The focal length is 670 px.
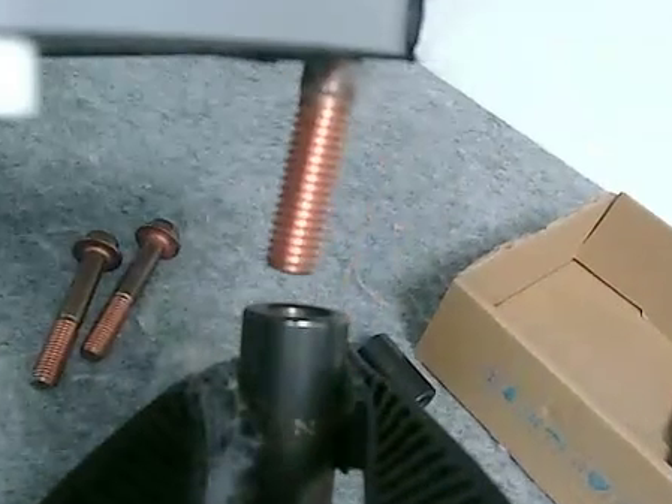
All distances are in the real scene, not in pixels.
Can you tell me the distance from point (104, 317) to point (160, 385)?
0.119 ft

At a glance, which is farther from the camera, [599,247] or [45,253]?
[599,247]

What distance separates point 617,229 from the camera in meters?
0.382

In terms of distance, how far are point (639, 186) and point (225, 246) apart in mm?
305

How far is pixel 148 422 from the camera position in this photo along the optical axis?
10.1cm

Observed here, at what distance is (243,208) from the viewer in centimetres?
35.4

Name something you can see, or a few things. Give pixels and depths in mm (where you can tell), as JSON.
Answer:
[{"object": "black sleeve", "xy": [295, 407], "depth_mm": 108}, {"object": "loose sleeve", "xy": [391, 373]}, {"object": "cardboard box", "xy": [560, 373]}]

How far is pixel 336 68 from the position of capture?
109 mm

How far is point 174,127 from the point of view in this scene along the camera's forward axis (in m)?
0.390

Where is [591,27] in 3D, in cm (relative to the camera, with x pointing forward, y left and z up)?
(45.9, -17.2, 15.1)

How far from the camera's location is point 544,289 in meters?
0.377

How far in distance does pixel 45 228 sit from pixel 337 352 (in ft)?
0.772

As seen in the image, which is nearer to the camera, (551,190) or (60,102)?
(60,102)

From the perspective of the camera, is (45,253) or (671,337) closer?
(45,253)

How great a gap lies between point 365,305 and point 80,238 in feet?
0.449

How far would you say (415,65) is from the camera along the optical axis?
0.547 m

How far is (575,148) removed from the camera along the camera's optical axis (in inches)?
19.42

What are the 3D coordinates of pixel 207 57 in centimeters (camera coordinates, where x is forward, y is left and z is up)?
(45.9, 8.8, 13.2)
